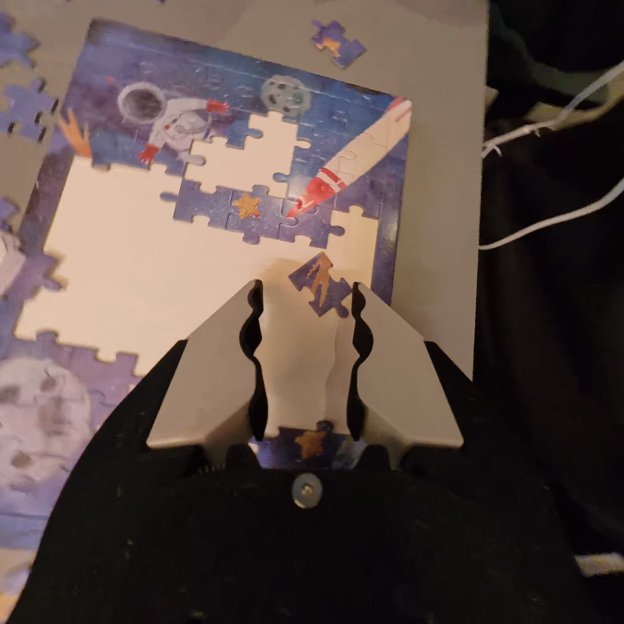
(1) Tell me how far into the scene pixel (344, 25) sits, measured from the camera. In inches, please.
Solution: 7.6
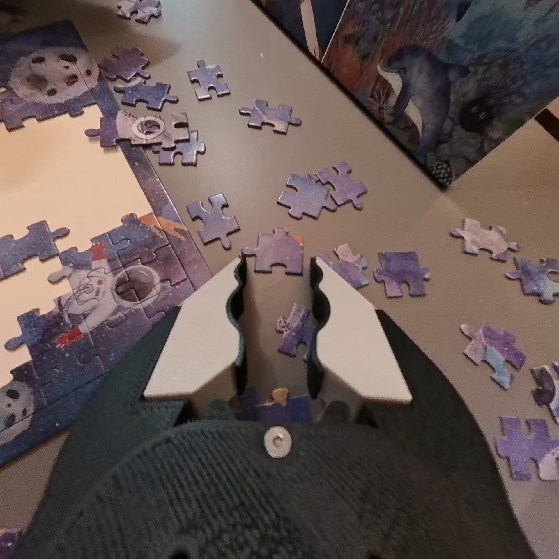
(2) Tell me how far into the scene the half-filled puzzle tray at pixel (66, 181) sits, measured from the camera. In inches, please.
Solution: 6.4
